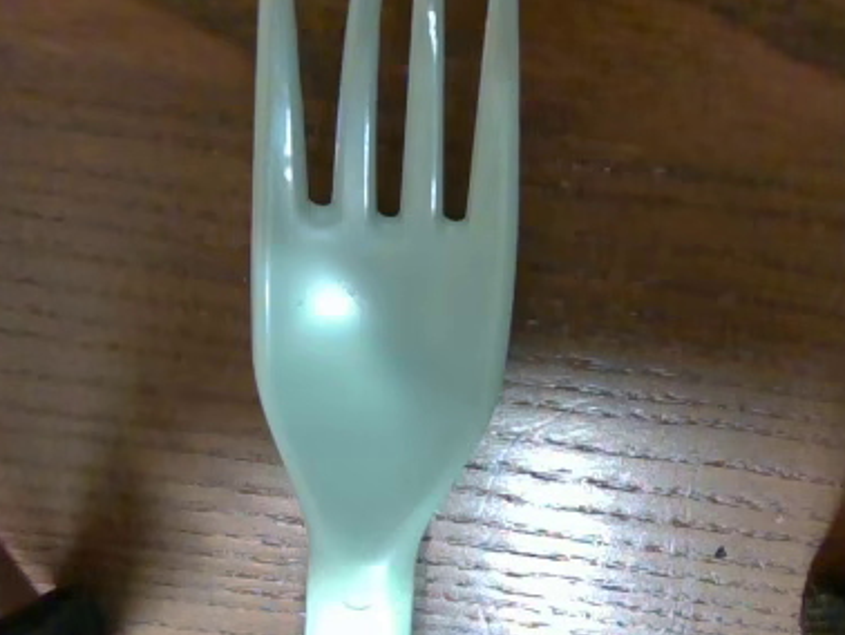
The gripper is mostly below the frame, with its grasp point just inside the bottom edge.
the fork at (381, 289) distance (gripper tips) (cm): 4.8
